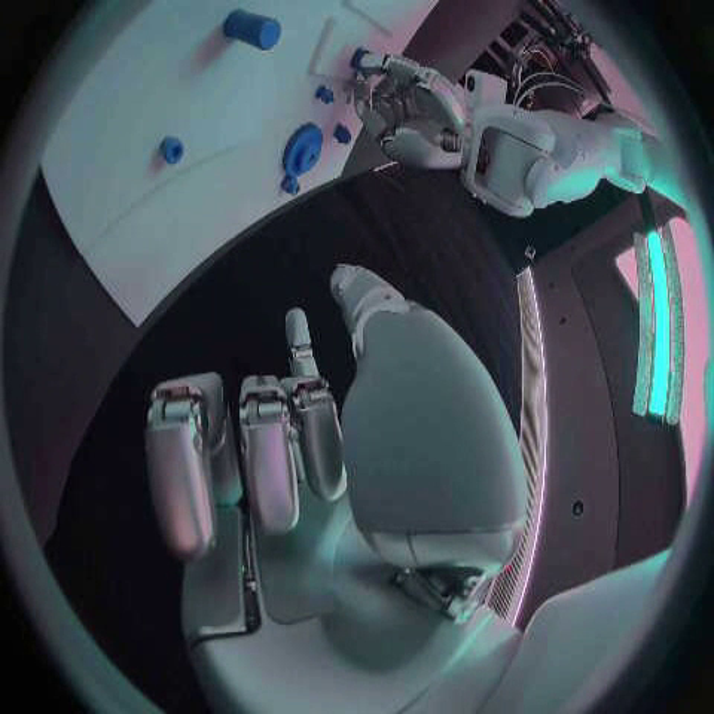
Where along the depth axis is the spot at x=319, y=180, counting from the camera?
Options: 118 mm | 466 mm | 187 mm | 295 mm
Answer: 295 mm
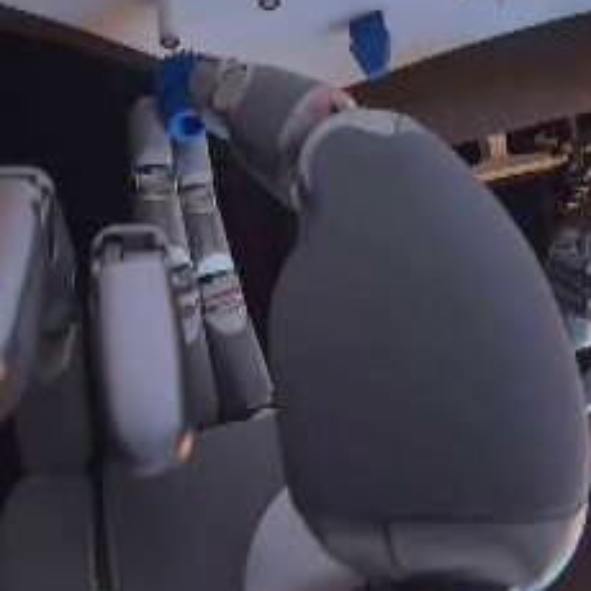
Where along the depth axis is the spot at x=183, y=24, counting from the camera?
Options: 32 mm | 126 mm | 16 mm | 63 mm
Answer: 126 mm
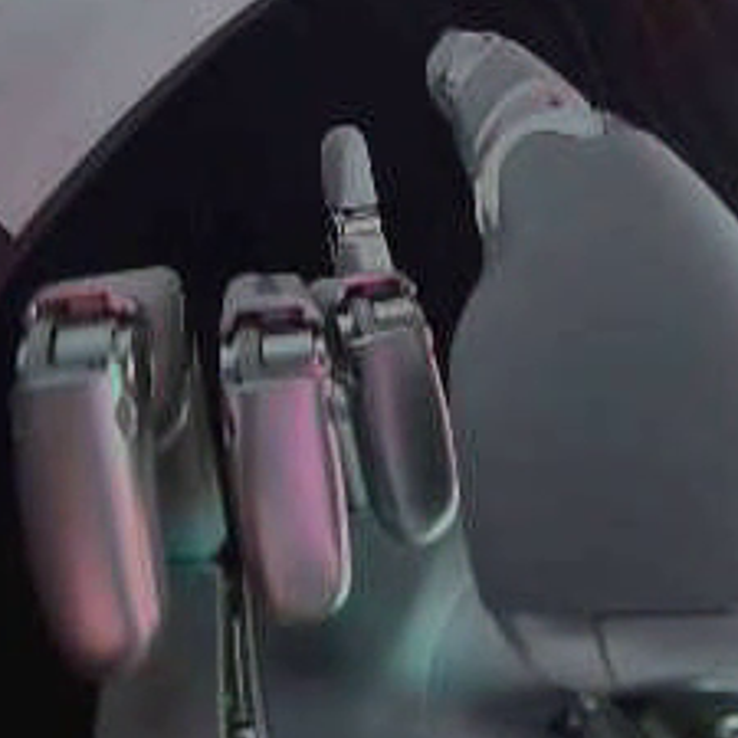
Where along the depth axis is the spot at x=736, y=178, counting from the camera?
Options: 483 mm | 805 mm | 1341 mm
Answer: 805 mm
